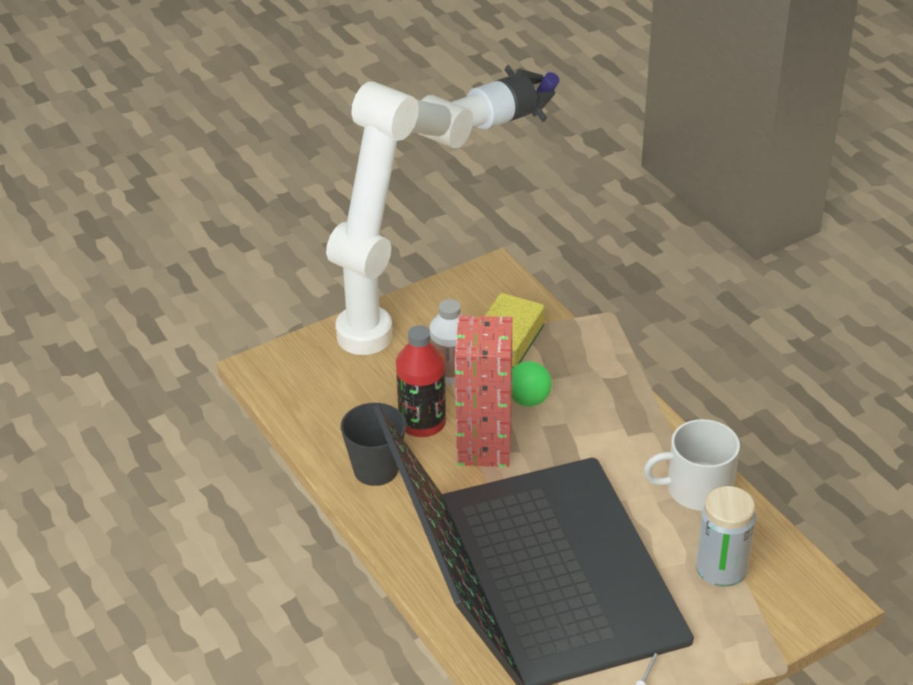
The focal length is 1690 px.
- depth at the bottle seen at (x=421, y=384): 228 centimetres
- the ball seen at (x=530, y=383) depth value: 234 centimetres
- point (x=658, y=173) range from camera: 399 centimetres
